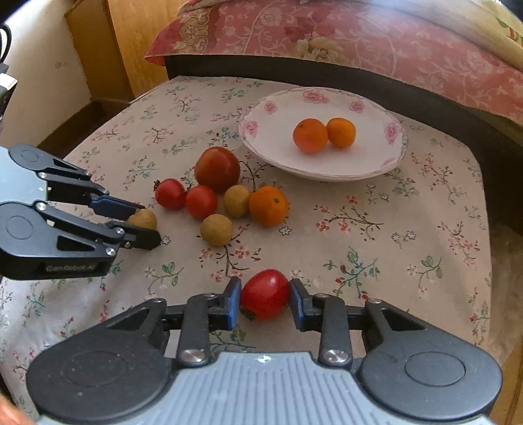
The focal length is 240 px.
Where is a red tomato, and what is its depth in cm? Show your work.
Pixel: (265, 293)
Edge pixels: (254, 317), (278, 270)
Span in pixels = sqrt((278 - 254)**2 + (317 - 270)**2) = 53 px
Real span ~ 3.1 cm
Distance = focal length * real span / span in pixels = 240 * 3.1 / 53 = 14.0 cm
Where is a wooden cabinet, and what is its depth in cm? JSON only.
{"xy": [131, 49], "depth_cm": 58.3}
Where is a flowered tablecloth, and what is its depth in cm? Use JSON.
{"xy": [392, 235], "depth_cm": 18.9}
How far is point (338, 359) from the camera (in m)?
0.057
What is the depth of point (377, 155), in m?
0.233
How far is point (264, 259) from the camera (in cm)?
19.0
